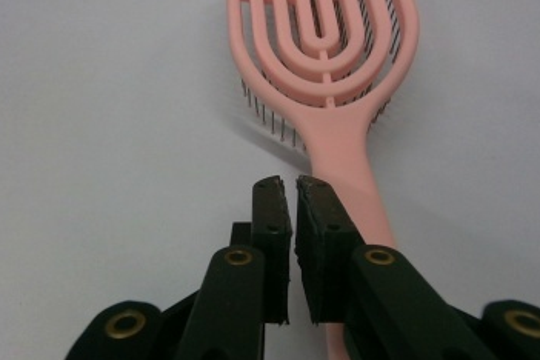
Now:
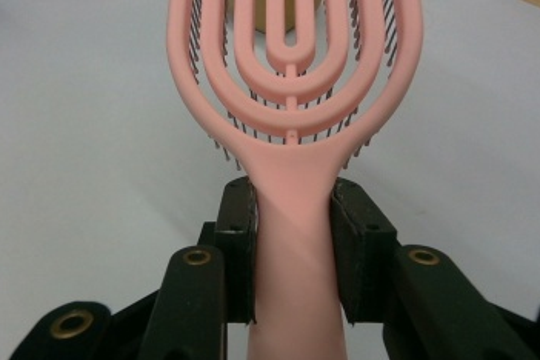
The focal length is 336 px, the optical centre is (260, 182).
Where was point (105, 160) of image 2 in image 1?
[23, 97]
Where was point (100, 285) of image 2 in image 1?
[32, 229]
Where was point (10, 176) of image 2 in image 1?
out of view
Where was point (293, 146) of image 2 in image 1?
moved
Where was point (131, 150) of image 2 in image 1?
[52, 80]
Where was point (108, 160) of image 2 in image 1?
[27, 96]
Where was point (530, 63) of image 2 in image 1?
out of view
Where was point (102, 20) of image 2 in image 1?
out of view
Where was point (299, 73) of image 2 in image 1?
moved
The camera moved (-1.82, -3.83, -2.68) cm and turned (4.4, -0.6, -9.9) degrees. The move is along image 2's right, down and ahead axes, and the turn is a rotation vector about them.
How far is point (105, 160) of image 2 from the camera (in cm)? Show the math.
Same point in image 1: (23, 97)
Lens distortion: small
With the camera's turn undone = (23, 97) rotated by (-4.4, 0.6, 9.9) degrees = (48, 87)
Shift in y = 87 − 160 = -73 px
Pixels from centre = 87 − 182 = -95 px
Depth = (focal length × move down − pixels from centre × move ahead) ÷ shift = (336 × (-3.83) − (-95) × (-2.68)) ÷ (-73) = (-1286.88 − 254.6) ÷ (-73) = -1541.48 ÷ (-73) = 21.1 cm
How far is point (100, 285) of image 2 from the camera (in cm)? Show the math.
Same point in image 1: (32, 229)
Lens distortion: small
With the camera's turn undone = (32, 229) rotated by (-4.4, 0.6, 9.9) degrees = (28, 215)
Shift in x = 28 − 100 = -72 px
Pixels from centre = 28 − 260 = -232 px
Depth = (focal length × move right − pixels from centre × move ahead) ÷ shift = (336 × (-1.82) − (-232) × (-2.68)) ÷ (-72) = (-611.52 − 621.76) ÷ (-72) = -1233.28 ÷ (-72) = 17.1 cm
